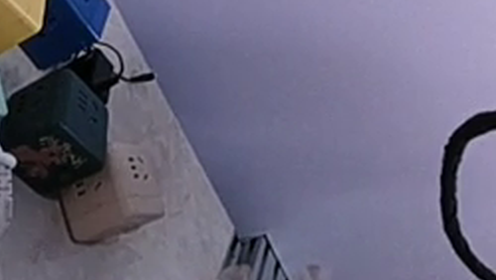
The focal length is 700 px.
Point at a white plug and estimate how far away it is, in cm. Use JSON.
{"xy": [120, 199], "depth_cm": 47.9}
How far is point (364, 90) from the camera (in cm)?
78.4
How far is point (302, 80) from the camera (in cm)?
78.9
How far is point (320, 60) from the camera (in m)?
0.774
